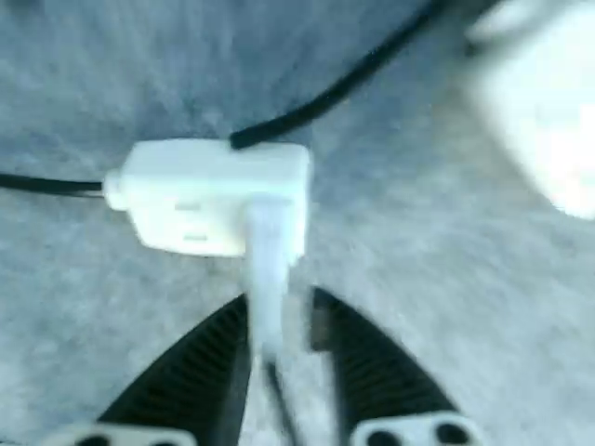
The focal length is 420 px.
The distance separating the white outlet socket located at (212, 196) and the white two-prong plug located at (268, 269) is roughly 3 cm.
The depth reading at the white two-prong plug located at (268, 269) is 12 cm.
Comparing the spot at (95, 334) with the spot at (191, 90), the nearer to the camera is the spot at (191, 90).
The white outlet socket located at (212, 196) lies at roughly 13 cm from the camera.
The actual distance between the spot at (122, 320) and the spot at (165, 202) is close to 8 cm.
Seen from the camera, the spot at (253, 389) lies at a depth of 20 cm.
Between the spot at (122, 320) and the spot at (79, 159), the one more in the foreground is the spot at (79, 159).
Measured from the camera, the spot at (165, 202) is 13 cm away.
